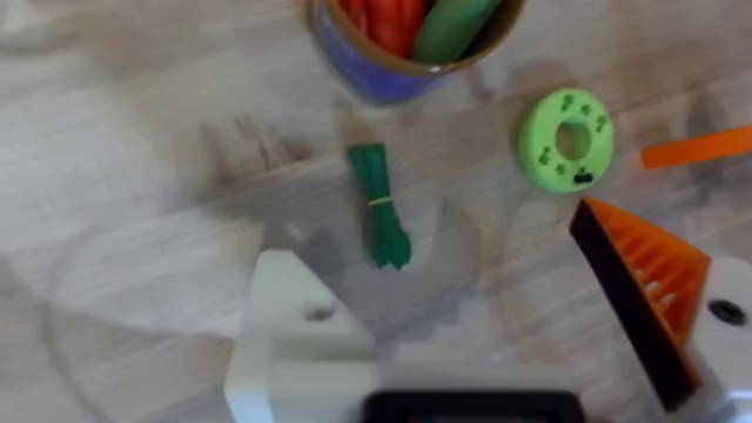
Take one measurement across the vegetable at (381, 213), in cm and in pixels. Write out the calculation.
True span ≈ 10.5 cm
Edges: (366, 145), (394, 268)
Apparent span = √((394 - 366)² + (268 - 145)²) = 126 px
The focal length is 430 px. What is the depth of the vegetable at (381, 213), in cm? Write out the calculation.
Distance from the camera = focal length × true span / apparent span = 430 × 10.5 / 126 = 35.8 cm
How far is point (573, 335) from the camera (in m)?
0.393
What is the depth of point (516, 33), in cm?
40.6
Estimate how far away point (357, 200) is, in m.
0.353
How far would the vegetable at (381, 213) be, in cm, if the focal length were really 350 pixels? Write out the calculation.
Distance from the camera = focal length × true span / apparent span = 350 × 10.5 / 126 = 29.2 cm
